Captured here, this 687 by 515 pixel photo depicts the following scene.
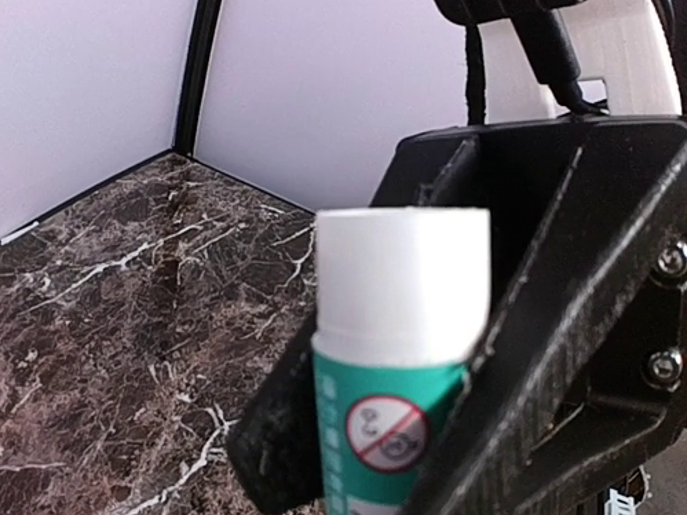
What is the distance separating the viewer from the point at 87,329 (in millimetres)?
439

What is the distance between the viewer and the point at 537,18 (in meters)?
0.08

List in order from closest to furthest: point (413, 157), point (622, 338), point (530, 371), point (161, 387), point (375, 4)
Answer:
point (530, 371) → point (622, 338) → point (413, 157) → point (161, 387) → point (375, 4)

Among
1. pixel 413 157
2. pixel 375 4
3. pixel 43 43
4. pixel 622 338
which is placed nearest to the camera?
pixel 622 338

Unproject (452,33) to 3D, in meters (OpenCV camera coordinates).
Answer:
(0.149, -0.316, 0.603)

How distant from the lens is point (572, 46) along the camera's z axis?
0.284ft

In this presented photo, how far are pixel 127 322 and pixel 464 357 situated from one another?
0.48 meters

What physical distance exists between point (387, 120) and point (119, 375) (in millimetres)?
517

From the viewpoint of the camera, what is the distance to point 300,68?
713mm

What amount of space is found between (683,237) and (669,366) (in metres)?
0.02

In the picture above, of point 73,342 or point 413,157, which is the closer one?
point 413,157

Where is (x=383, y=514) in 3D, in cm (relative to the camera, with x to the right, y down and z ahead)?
(0.5, 3.1, 5.1)

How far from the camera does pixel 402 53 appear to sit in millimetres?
644

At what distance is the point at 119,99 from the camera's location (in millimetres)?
637

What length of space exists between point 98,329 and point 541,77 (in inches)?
18.67

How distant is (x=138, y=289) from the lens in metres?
0.51

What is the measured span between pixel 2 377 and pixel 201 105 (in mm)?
603

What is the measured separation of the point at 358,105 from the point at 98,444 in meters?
0.58

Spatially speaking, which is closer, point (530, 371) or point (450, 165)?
point (530, 371)

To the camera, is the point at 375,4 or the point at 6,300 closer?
the point at 6,300

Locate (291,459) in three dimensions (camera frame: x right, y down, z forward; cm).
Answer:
(-0.8, 2.9, 6.3)

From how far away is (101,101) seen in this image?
0.60 meters

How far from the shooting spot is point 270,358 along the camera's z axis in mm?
485
